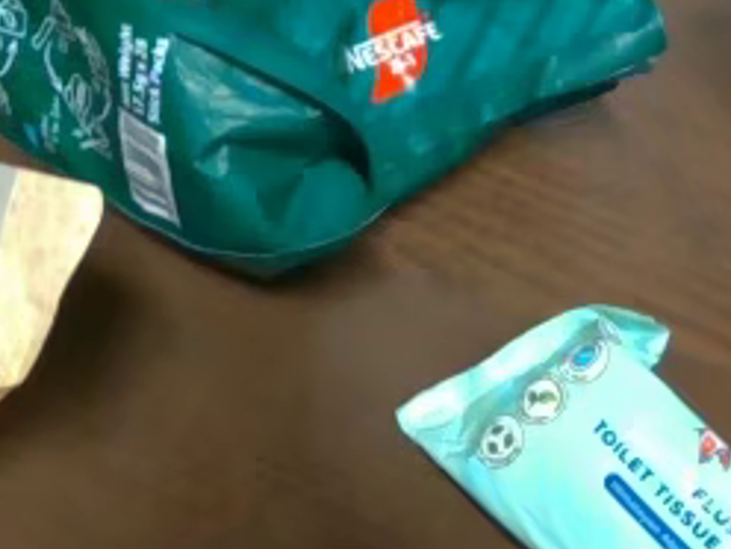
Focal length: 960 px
How much distance separates the camera from the spot at pixel x=588, y=13? Answer in cm. Roughly is fine. Return JSON. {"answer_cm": 34}
I need to know which is nearer the camera, the spot at pixel x=39, y=394 or the spot at pixel x=481, y=299. Return JSON. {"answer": "spot at pixel x=39, y=394"}
Work out which of the spot at pixel x=484, y=190 and the spot at pixel x=266, y=140 is closer to the camera. Return JSON. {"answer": "spot at pixel x=266, y=140"}
Tell me how far into the scene the spot at pixel x=452, y=346 sits, measured from the camera. Answer in cm. Roughly is fine. Return JSON. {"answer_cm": 31}
Find the distance between the spot at pixel x=60, y=13 and the camera. Answer in cm. Roughly is fine. Return JSON. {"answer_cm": 28}
